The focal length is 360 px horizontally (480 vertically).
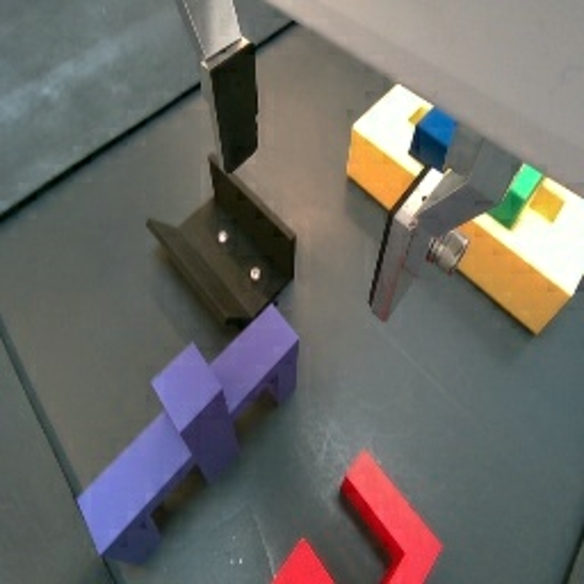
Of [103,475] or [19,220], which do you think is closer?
[103,475]

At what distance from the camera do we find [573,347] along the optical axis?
32.8 cm

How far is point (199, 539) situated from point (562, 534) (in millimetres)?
270

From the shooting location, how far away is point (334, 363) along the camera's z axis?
1.057 ft

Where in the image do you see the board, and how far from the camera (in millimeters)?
(386, 160), 368 millimeters

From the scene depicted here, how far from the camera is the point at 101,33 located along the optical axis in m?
0.43

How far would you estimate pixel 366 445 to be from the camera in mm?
291

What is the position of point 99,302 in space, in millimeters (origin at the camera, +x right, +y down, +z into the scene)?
(-184, 8, 350)

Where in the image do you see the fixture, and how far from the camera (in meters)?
(229, 247), 0.369 meters

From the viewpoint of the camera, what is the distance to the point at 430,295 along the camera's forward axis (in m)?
0.35

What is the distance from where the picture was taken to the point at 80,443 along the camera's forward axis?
11.48 inches

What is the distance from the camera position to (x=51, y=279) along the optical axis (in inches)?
14.21

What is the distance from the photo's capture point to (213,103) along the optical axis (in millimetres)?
150

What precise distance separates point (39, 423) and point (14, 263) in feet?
0.50

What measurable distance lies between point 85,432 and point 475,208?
31.4cm

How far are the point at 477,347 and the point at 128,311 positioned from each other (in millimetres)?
332

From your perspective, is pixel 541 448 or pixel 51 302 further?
pixel 51 302

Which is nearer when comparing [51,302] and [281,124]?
[51,302]

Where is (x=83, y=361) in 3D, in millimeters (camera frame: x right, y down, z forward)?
(-185, 48, 323)
